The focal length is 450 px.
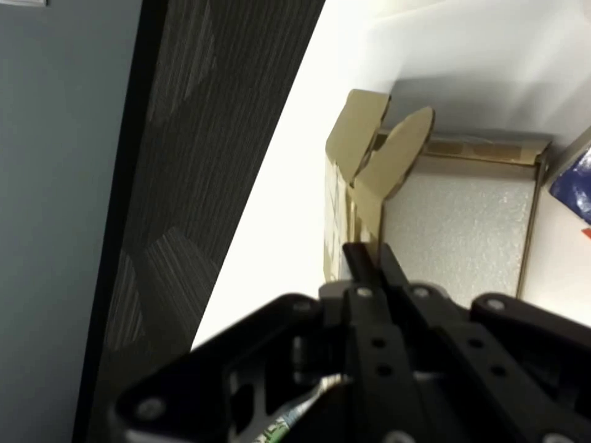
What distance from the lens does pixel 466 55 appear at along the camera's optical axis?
27.7 centimetres

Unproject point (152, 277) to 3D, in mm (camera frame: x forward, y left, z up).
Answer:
(1890, 602, -238)

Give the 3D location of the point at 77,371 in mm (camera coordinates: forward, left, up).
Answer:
(2307, 1128, -780)

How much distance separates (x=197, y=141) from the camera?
153.2 centimetres

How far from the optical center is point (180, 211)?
5.508ft

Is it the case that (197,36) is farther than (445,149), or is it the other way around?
(197,36)

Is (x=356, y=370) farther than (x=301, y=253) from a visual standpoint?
No

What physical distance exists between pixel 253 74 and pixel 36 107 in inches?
25.54

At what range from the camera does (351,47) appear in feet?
1.031

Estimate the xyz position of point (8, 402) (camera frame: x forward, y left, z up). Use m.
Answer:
(2.001, 1.294, -0.819)

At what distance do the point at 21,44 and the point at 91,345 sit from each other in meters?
1.550

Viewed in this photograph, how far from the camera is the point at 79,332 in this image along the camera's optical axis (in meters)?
2.120

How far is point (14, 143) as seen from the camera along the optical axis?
1.328m

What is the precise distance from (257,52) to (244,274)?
1.027 metres

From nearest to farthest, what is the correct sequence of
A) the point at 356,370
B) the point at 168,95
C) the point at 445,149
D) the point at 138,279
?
the point at 356,370 < the point at 445,149 < the point at 168,95 < the point at 138,279

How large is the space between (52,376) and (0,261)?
894mm

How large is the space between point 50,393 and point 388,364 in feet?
8.521

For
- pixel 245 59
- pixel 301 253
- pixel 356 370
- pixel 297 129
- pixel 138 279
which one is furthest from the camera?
pixel 138 279

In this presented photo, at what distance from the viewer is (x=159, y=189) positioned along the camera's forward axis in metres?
1.715

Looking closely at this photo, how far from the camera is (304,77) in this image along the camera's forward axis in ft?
1.115

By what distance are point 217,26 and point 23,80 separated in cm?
56.8

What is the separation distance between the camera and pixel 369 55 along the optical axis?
31.0cm

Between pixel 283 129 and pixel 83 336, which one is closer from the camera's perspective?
pixel 283 129
